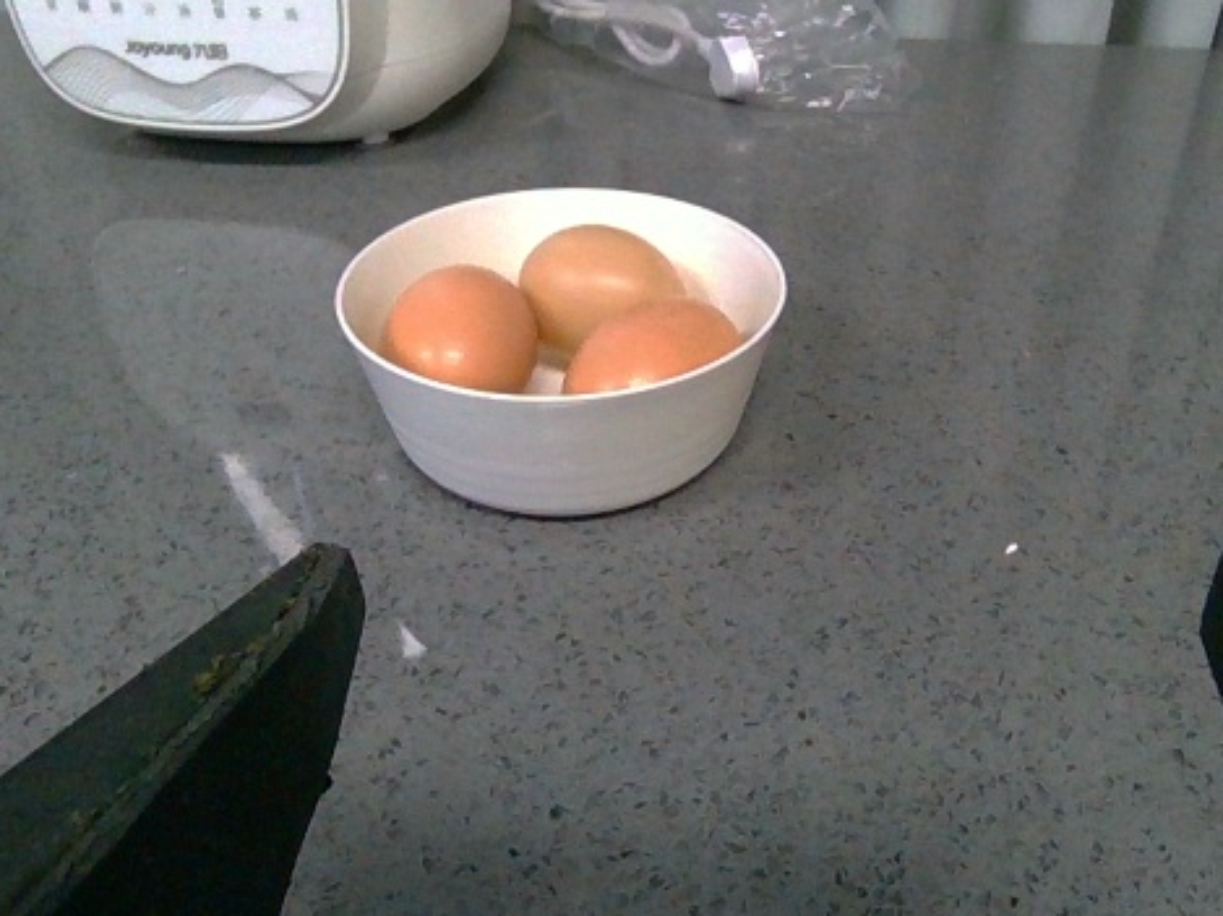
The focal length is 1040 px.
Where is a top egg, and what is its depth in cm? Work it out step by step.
Position in the image: (588, 272)
Edge pixels: (532, 308), (652, 247)
Size in pixels = √((652 − 532)² + (308 − 247)²) = 135 px
Actual size ≈ 3.9 cm
Depth = focal length × actual size / size in pixels = 1040 × 3.9 / 135 = 30.0 cm
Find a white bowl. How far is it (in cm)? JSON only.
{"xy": [535, 450], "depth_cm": 24.2}
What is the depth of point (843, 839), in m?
0.191
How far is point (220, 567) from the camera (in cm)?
25.0
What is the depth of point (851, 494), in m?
0.277
